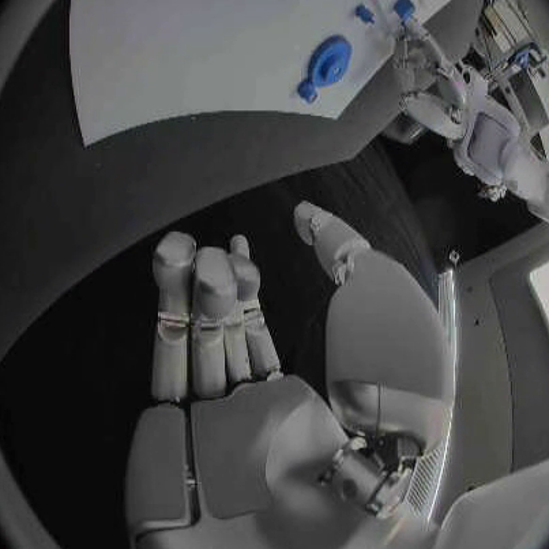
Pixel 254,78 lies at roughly 5.5 inches from the camera.
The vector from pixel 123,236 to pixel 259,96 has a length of 9.0 inches.
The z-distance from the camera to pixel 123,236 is 8.0 inches.
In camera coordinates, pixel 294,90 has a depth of 7.2 inches.
